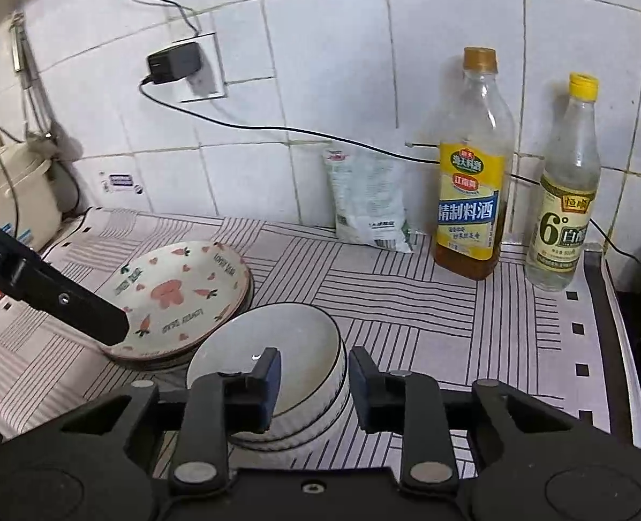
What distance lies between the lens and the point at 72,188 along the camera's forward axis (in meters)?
0.735

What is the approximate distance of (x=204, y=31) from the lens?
462mm

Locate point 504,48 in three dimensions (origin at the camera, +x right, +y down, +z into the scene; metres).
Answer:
(0.208, -0.239, 0.368)

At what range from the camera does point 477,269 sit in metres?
0.453

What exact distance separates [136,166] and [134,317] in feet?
1.108

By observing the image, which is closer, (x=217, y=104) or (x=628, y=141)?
(x=628, y=141)

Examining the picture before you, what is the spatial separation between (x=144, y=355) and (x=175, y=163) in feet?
1.173

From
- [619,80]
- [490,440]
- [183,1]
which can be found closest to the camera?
[490,440]

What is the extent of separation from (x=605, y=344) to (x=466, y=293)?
0.180 metres

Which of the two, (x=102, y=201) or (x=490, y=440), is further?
(x=102, y=201)

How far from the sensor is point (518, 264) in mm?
479

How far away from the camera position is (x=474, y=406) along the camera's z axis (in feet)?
0.279

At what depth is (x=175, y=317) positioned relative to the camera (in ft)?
1.420

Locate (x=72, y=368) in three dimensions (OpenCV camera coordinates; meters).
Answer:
(-0.309, 0.134, 0.415)

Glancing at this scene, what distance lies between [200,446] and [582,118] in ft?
1.387

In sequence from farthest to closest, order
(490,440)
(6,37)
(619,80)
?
(6,37), (619,80), (490,440)

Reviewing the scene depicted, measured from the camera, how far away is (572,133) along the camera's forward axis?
333 millimetres

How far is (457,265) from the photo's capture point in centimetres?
46.9

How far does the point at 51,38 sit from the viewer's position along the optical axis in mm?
523

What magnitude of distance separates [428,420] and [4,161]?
80.2 cm

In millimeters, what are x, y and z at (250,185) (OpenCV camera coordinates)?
(-107, -116, 601)

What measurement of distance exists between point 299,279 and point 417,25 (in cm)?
34.0
